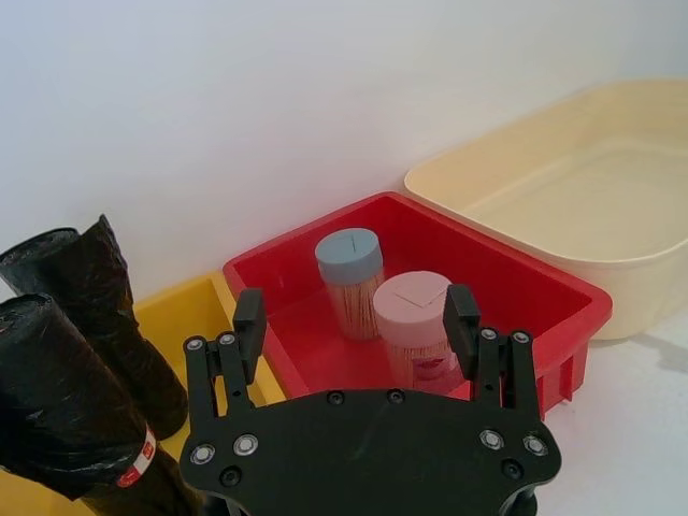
| range offset pixel x=300, y=262 behind the label near x=134, y=469 | 199 millimetres |
| Euclidean distance pixel x=223, y=48 to the label near x=134, y=469 | 296 millimetres |
| camera depth of pixel x=311, y=39 | 354 millimetres |
| dist pixel x=300, y=262 to pixel x=302, y=103 | 144 millimetres |
| spatial distance pixel x=231, y=352 to pixel x=311, y=39 | 304 millimetres |
| camera range to pixel x=302, y=103 | 372 millimetres |
| closest between pixel x=231, y=352 and pixel x=223, y=48 | pixel x=231, y=352 |
| 3D distance between pixel x=558, y=244 and pixel x=474, y=32 | 224 millimetres |
